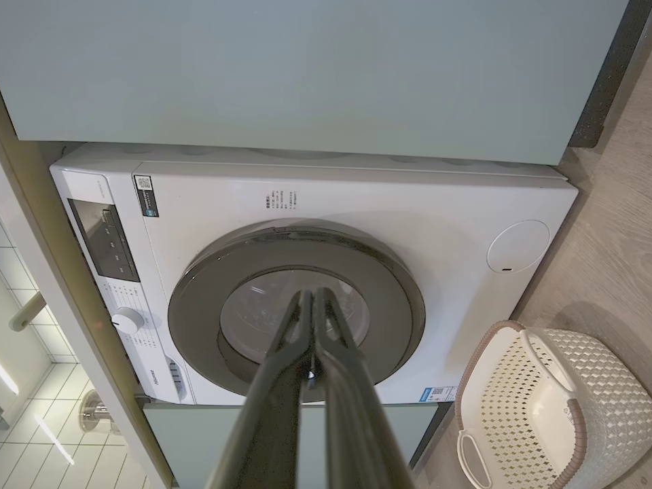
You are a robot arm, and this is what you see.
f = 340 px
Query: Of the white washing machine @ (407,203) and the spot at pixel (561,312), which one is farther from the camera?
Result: spot at pixel (561,312)
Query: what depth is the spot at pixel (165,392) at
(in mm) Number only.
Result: 772
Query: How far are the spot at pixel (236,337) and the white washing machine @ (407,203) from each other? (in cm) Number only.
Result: 43.6
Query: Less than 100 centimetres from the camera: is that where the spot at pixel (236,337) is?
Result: yes
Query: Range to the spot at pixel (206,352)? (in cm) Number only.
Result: 66.6
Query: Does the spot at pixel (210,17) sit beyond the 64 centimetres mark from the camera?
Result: no
